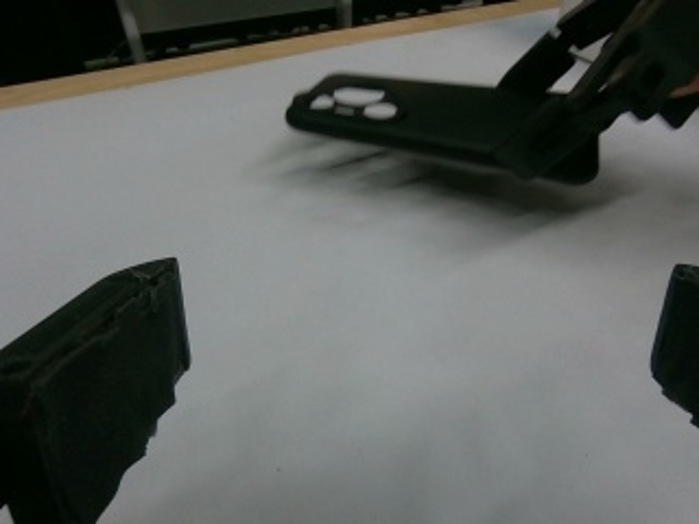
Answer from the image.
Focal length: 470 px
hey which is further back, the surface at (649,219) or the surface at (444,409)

The surface at (649,219)

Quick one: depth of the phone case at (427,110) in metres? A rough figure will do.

0.26 m

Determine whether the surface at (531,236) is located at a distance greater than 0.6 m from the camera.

No

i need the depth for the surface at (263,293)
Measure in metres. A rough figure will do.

0.22 m

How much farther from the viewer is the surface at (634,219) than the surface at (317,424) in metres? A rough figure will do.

0.09 m

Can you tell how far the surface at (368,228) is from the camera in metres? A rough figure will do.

0.25 m

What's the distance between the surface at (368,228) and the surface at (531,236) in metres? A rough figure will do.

0.09 m

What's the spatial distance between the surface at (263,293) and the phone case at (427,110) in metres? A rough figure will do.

0.13 m

